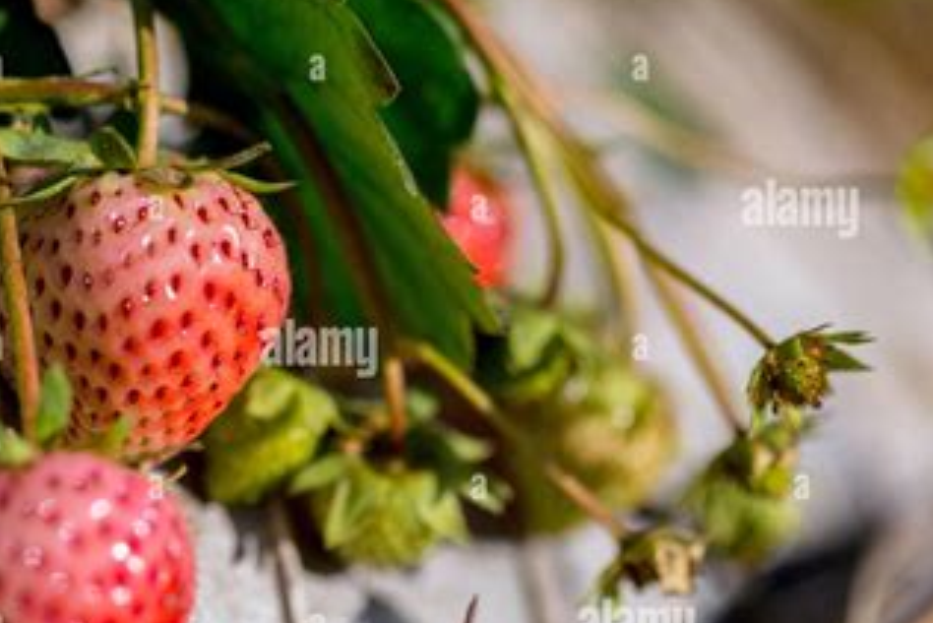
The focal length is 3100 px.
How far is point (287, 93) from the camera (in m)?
0.344
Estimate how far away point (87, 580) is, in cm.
29.0
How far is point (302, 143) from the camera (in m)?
0.345
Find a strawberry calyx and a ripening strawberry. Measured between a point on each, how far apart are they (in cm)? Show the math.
Strawberry calyx: at (119, 160), depth ≈ 31.5 cm
Ripening strawberry: at (48, 606), depth ≈ 28.9 cm
Gap in the image plane ≈ 4.4 cm
Depth gap = 31.5 − 28.9 = 2.6 cm
Straight-line distance = √(gap in the image plane² + depth gap²) = √(4.4² + 2.6²) = 5.1 cm
